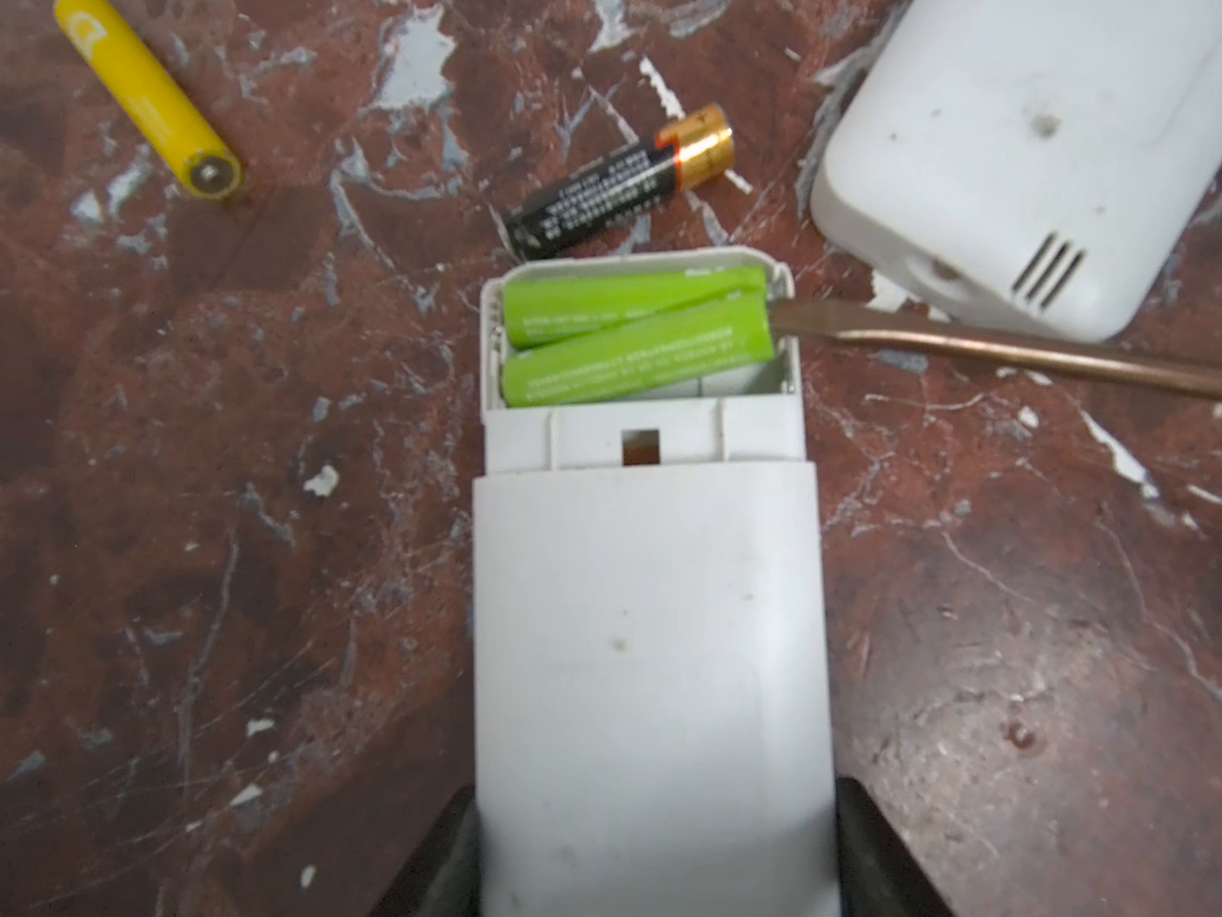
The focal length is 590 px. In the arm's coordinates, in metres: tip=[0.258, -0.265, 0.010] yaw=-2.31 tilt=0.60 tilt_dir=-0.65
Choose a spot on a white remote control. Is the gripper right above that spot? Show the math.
White remote control: pixel (651, 642)
Where the gripper would land: (663, 824)
Gap right in the image ≈ -0.001 m
Gap up in the image ≈ 0.028 m
Image right, in the arm's axes = (cos(yaw), sin(yaw)) = (cos(-2.31), sin(-2.31)) = (-0.674, -0.739)
Image up, in the arm's axes = (-sin(yaw), cos(yaw)) = (0.739, -0.674)
Move = gap right * image right + gap up * image up = -0.001 * (-0.674, -0.739) + 0.028 * (0.739, -0.674) = (0.021, -0.018) m
Target = tip + move = (0.258, -0.265) + (0.021, -0.018) = (0.279, -0.283) m
Length of the move = sqrt(0.021^2 + (-0.018)^2) = 0.028 m
Lined up (within 0.02 m)? 0.028 >= 0.02, so no
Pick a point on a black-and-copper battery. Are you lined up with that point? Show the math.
Black-and-copper battery: pixel (618, 182)
Where the gripper would land: (663, 824)
Gap right in the image ≈ -0.007 m
Gap up in the image ≈ 0.099 m
Image right, in the arm's axes = (cos(yaw), sin(yaw)) = (cos(-2.31), sin(-2.31)) = (-0.674, -0.739)
Image up, in the arm's axes = (-sin(yaw), cos(yaw)) = (0.739, -0.674)
Move = gap right * image right + gap up * image up = -0.007 * (-0.674, -0.739) + 0.099 * (0.739, -0.674) = (0.078, -0.062) m
Target = tip + move = (0.258, -0.265) + (0.078, -0.062) = (0.336, -0.327) m
Length of the move = sqrt(0.078^2 + (-0.062)^2) = 0.100 m
Lined up (within 0.02 m)? 0.100 >= 0.02, so no
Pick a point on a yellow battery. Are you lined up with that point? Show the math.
Yellow battery: pixel (144, 93)
Where the gripper would land: (663, 824)
Gap right in the image ≈ -0.096 m
Gap up in the image ≈ 0.120 m
Image right, in the arm's axes = (cos(yaw), sin(yaw)) = (cos(-2.31), sin(-2.31)) = (-0.674, -0.739)
Image up, in the arm's axes = (-sin(yaw), cos(yaw)) = (0.739, -0.674)
Move = gap right * image right + gap up * image up = -0.096 * (-0.674, -0.739) + 0.120 * (0.739, -0.674) = (0.153, -0.010) m
Target = tip + move = (0.258, -0.265) + (0.153, -0.010) = (0.411, -0.275) m
Length of the move = sqrt(0.153^2 + (-0.010)^2) = 0.153 m
Lined up (within 0.02 m)? 0.153 >= 0.02, so no
